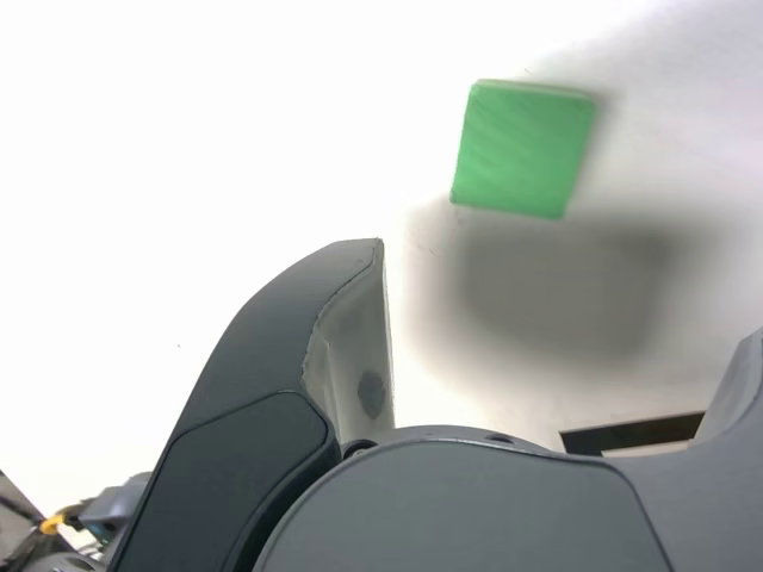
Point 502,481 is 16.2 centimeters above the table.
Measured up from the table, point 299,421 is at 15.5 centimeters.
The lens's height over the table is 20.3 centimeters.
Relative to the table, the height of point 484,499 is 16.5 centimeters.
